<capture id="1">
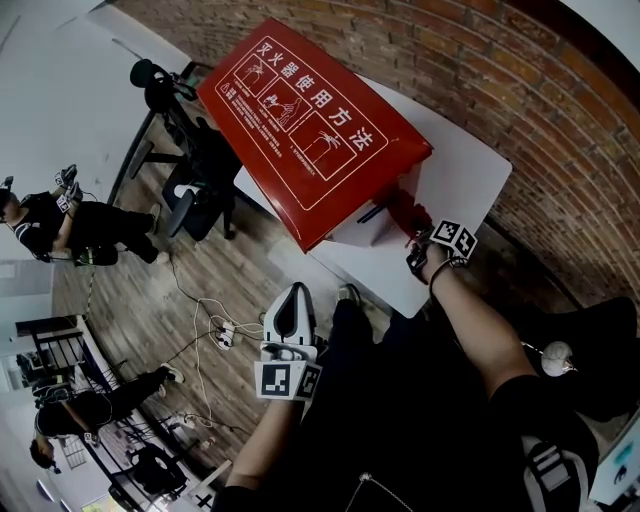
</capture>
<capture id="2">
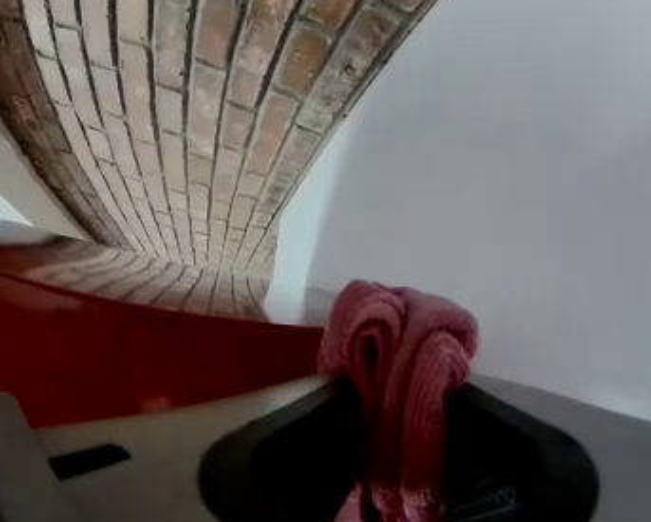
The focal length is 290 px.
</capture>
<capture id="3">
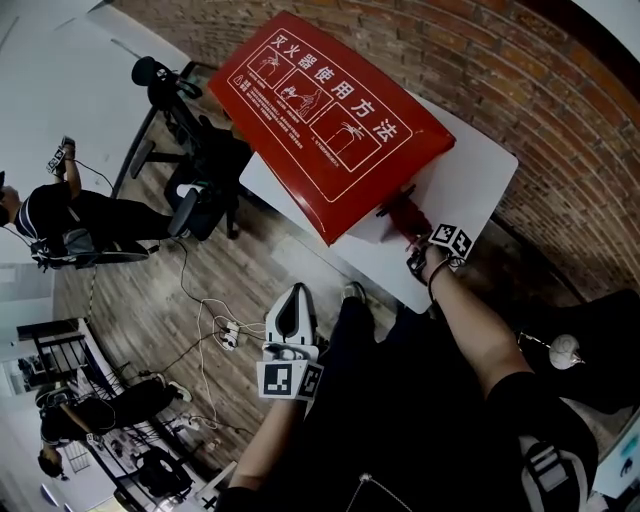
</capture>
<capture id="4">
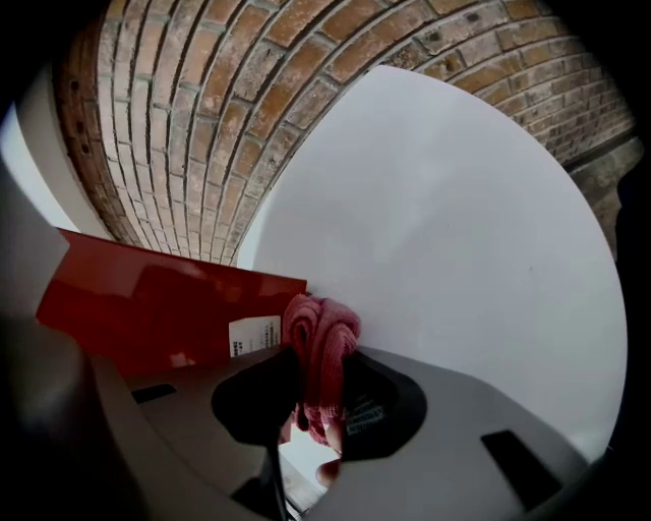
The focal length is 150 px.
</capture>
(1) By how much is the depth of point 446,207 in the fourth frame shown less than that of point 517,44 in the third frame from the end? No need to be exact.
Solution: 5 cm
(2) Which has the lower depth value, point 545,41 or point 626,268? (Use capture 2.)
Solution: point 626,268
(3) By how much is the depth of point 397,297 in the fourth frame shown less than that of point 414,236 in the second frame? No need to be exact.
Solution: 12 cm
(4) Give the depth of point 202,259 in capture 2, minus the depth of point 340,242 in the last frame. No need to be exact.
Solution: 119 cm
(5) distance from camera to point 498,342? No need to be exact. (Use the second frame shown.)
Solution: 13 cm
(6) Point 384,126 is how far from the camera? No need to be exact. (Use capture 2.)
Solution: 29 cm
